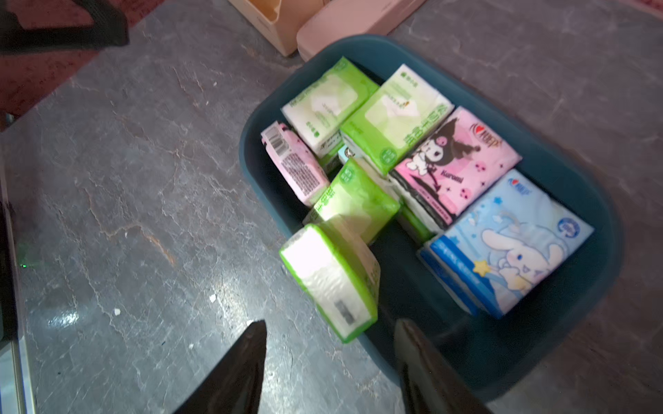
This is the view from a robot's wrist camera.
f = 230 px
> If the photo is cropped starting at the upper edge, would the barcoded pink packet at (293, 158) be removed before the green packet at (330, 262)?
yes
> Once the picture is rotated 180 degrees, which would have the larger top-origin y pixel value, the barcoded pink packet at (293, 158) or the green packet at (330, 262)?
the barcoded pink packet
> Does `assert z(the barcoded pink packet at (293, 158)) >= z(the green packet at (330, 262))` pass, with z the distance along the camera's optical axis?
yes
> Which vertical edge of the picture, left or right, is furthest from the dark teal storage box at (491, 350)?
left
